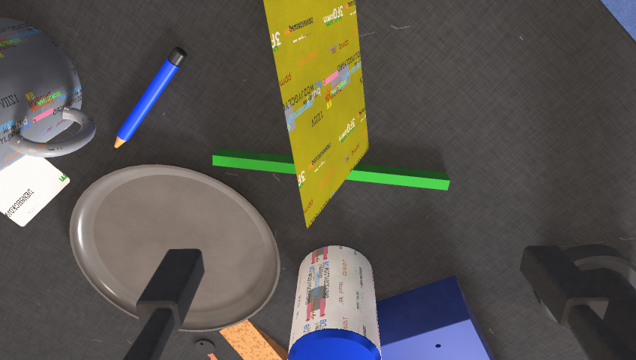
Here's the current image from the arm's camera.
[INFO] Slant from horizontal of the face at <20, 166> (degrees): 0
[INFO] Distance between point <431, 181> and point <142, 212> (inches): 10.5
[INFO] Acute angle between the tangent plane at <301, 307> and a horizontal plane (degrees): 89
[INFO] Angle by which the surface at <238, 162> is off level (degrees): 1
